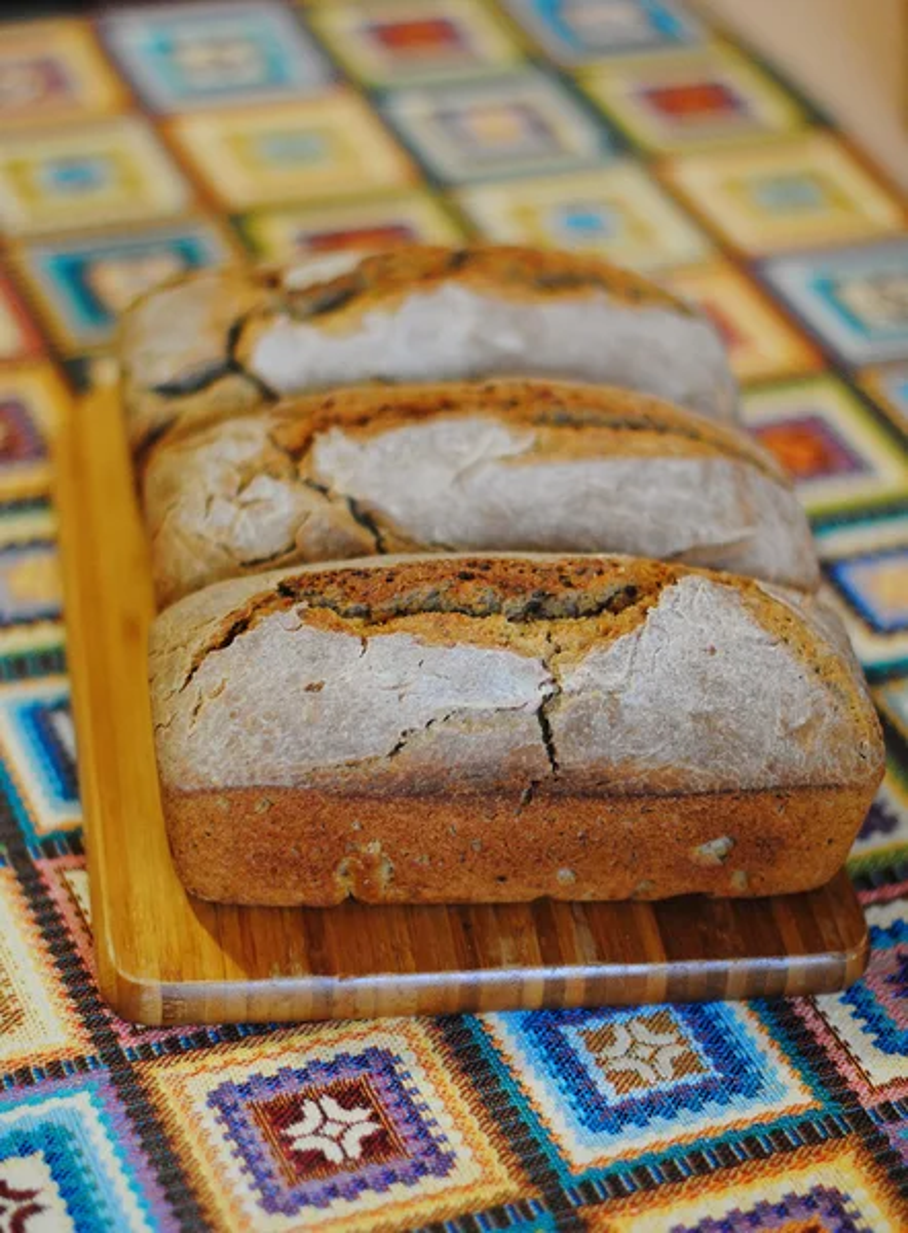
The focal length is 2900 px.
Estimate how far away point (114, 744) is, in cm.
98.3
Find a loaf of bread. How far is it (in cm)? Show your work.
Position in the image: (508, 734)
Endpoints: (157, 728), (878, 734)
Size in the image = sqrt((878 - 157)^2 + (734 - 728)^2) = 721 px
Physical size ≈ 22.5 cm
Depth = focal length * physical size / size in the image = 2900 * 22.5 / 721 = 90.5 cm
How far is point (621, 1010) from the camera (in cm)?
93.5
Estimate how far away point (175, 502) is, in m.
0.98
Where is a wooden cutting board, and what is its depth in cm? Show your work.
Position in the image: (352, 938)
Endpoints: (74, 710), (839, 987)
Size in the image = sqrt((839 - 74)^2 + (987 - 710)^2) = 814 px
Physical size ≈ 26.1 cm
Depth = focal length * physical size / size in the image = 2900 * 26.1 / 814 = 93.0 cm
